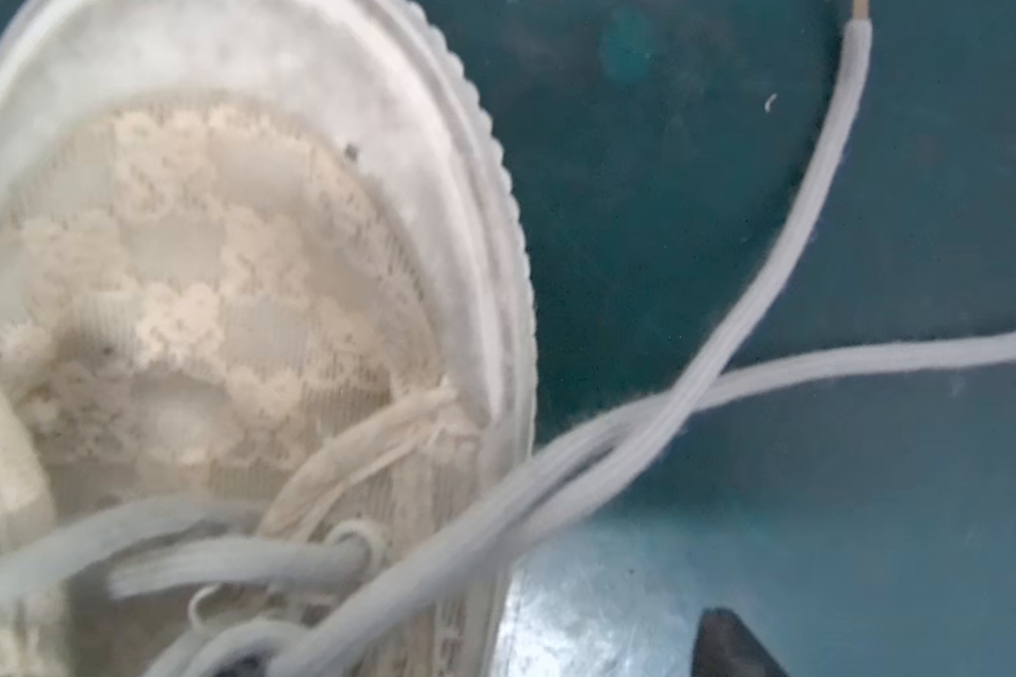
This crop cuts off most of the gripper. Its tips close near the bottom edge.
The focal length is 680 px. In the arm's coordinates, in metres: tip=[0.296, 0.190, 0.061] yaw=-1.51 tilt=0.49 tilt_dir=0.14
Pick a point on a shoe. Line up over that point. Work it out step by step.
Shoe: pixel (210, 383)
Where the gripper would land: (483, 536)
Gap right in the image ~ -0.043 m
Gap up in the image ~ 0.035 m
Image right, in the arm's axes = (cos(yaw), sin(yaw)) = (cos(-1.51), sin(-1.51)) = (0.061, -0.998)
Image up, in the arm's axes = (-sin(yaw), cos(yaw)) = (0.998, 0.061)
Move = gap right * image right + gap up * image up = -0.043 * (0.061, -0.998) + 0.035 * (0.998, 0.061) = (0.032, 0.045) m
Target = tip + move = (0.296, 0.190) + (0.032, 0.045) = (0.328, 0.235) m
Length of the move = sqrt(0.032**2 + 0.045**2) = 0.055 m
Lined up already (within 0.02 m)? 0.055 >= 0.02, so no
